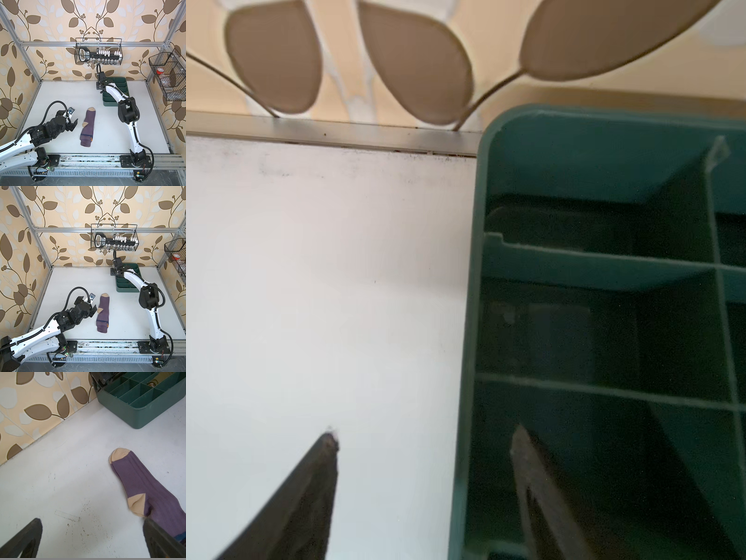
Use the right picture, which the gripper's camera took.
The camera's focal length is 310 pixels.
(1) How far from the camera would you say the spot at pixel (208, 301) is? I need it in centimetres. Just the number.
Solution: 20.4
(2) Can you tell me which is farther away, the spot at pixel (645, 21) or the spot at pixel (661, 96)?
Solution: spot at pixel (661, 96)
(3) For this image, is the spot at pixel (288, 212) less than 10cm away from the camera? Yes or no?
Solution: no
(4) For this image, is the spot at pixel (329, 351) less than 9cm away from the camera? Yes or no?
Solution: no
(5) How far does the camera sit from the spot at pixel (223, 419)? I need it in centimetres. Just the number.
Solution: 18.8
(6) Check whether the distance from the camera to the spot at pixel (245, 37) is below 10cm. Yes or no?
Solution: no
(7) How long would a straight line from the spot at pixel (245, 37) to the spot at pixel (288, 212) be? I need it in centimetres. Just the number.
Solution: 10.7
